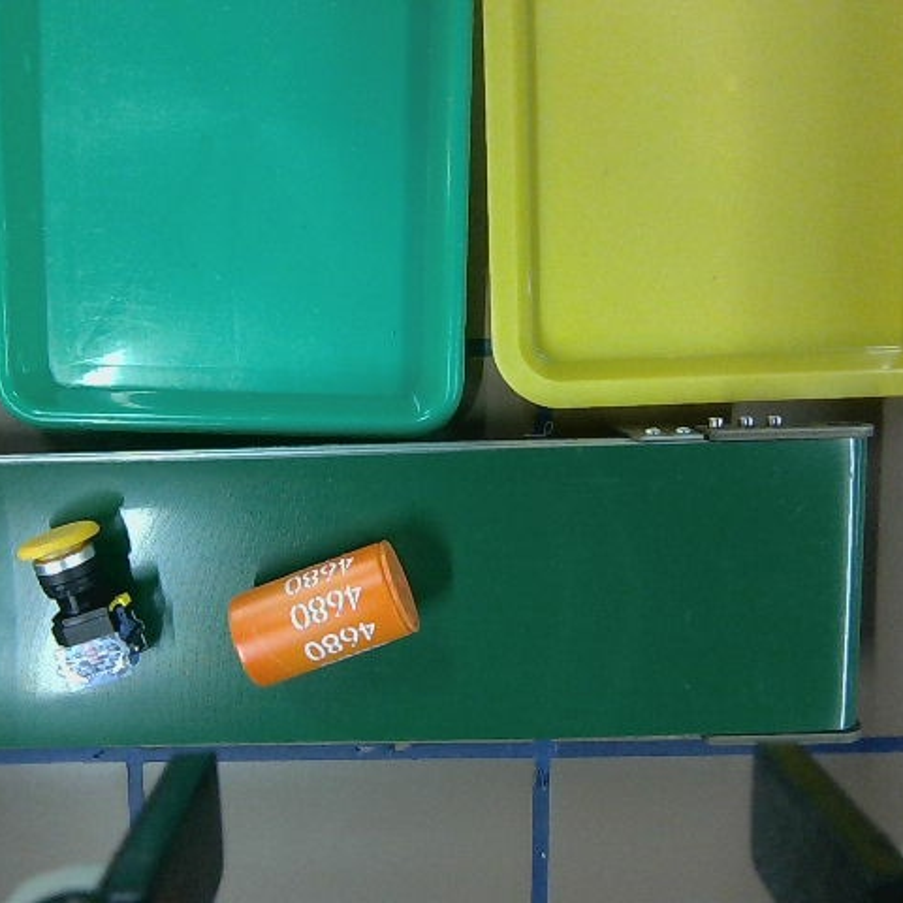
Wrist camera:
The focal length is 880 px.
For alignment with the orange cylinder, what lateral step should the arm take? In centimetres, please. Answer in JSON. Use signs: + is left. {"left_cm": 4.6}
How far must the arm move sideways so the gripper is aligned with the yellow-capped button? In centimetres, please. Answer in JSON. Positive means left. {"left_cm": 18.0}
